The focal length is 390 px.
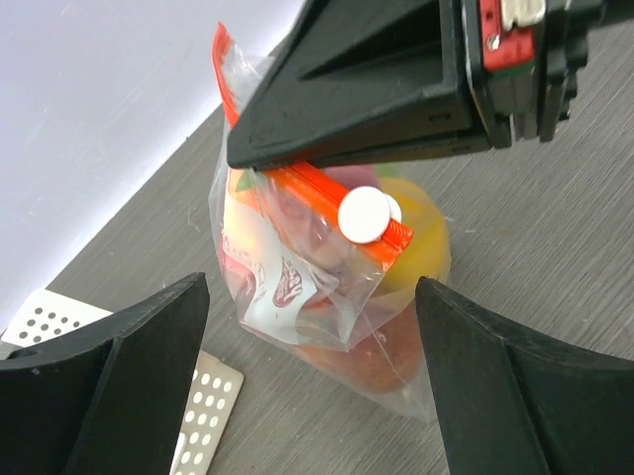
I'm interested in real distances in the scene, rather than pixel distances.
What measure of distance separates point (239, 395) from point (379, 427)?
0.14 m

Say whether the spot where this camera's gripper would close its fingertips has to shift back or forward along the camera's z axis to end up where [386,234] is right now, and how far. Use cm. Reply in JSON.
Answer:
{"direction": "back", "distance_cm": 3.9}

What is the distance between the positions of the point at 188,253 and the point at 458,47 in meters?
0.45

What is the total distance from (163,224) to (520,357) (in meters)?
0.53

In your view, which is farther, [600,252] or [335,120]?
[600,252]

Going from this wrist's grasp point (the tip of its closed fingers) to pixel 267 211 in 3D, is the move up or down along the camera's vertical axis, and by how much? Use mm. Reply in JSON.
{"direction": "up", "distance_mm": 27}

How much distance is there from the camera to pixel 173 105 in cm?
61.7

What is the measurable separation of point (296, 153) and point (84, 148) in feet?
1.89

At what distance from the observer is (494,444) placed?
8.4 centimetres

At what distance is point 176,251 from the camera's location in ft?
1.63

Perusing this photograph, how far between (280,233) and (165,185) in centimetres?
50.2

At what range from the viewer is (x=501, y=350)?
81 millimetres

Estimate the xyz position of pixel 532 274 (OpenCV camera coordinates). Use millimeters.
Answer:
(162, 27, 291)

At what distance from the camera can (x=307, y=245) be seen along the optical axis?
0.13 metres

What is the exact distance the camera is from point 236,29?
2.024ft

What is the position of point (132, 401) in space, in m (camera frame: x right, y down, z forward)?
(-0.042, 0.037, 0.088)

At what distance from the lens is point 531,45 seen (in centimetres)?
7.0

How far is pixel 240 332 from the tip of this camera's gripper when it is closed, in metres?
0.26

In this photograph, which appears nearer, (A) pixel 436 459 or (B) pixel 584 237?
(A) pixel 436 459

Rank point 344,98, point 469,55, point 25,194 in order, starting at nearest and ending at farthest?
1. point 469,55
2. point 344,98
3. point 25,194

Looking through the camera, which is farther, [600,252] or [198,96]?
[198,96]

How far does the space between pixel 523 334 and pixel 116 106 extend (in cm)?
62.9

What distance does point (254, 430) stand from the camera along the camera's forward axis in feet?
1.09

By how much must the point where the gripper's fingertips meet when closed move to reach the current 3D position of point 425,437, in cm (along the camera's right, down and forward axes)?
(7.8, 12.3, 12.2)

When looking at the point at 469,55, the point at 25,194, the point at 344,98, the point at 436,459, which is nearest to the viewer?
the point at 469,55

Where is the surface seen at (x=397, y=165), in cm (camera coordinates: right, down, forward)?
(8.3, -7.5, 39.9)

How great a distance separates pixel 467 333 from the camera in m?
0.10
